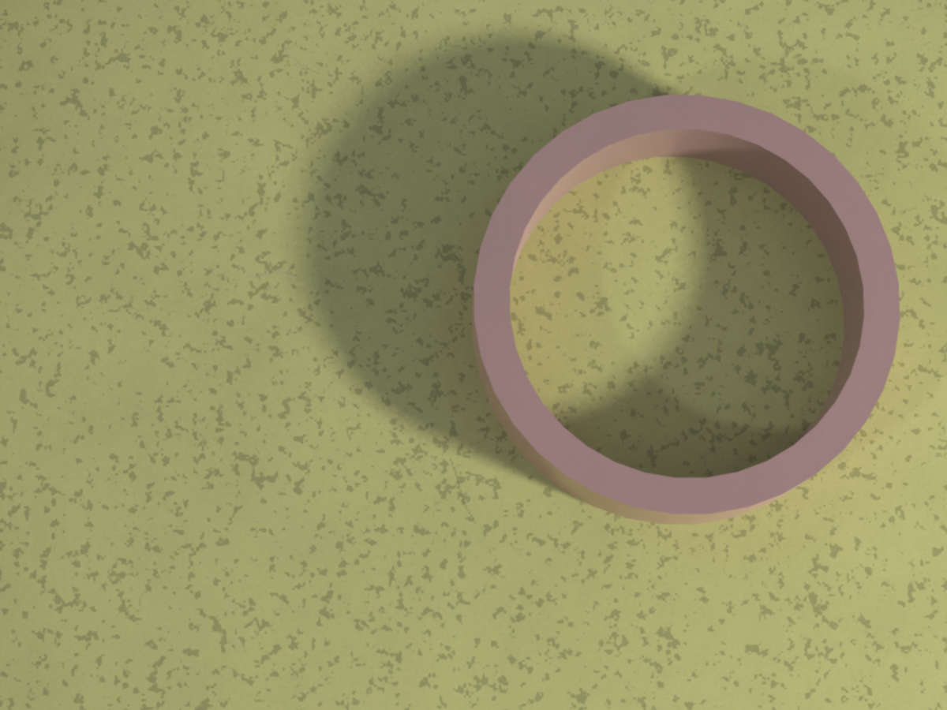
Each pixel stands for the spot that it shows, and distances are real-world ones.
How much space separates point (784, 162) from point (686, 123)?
2.3cm

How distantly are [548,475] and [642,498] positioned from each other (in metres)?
0.03

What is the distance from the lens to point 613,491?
48.4cm

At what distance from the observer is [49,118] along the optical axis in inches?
20.45

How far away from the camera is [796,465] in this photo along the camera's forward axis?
0.49 m

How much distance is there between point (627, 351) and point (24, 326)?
0.442 ft

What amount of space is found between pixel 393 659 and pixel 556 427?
0.06 metres

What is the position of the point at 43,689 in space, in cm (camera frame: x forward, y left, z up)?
(49.9, 9.3, -7.3)

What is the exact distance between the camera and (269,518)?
0.51m

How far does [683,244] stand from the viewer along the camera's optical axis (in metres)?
0.52

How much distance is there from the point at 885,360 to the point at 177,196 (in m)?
0.16

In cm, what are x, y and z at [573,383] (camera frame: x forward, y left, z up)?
(51.2, -2.2, -0.6)

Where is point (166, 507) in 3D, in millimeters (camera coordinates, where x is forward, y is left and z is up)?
(506, 68, -34)

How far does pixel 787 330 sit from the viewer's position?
51.5 cm

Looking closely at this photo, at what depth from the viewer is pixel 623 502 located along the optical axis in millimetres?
484

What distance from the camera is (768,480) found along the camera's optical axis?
0.48 m

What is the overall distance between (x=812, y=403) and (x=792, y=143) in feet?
0.19

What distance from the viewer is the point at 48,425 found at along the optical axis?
50.8cm
